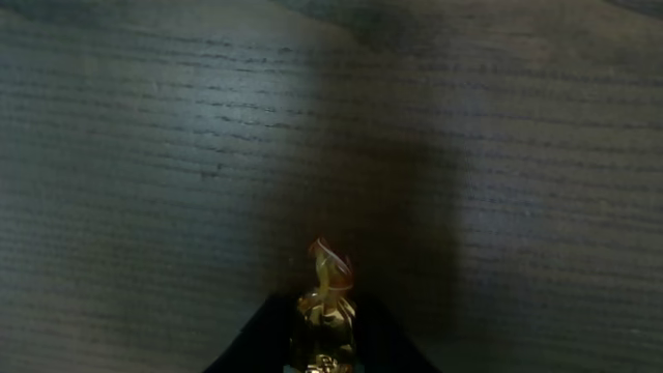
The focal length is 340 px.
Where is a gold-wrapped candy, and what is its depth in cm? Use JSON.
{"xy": [323, 338], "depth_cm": 7.1}
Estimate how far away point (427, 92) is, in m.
0.08
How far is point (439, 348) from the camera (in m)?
0.10
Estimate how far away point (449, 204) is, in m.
0.09
